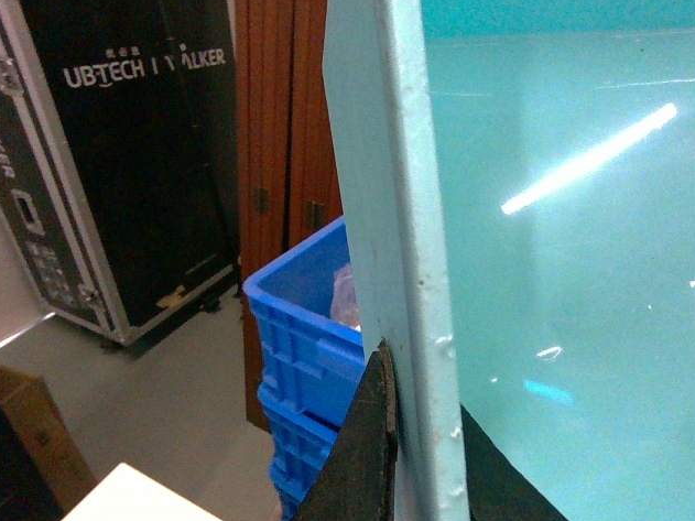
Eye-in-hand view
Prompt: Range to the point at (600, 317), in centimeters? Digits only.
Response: 17

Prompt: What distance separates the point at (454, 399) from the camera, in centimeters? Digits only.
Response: 6

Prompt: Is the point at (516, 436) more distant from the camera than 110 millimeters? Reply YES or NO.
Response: YES

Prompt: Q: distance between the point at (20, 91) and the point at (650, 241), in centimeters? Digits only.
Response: 143

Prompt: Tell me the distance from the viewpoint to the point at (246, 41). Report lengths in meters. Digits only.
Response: 0.94

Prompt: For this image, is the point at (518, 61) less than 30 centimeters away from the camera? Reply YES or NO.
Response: YES

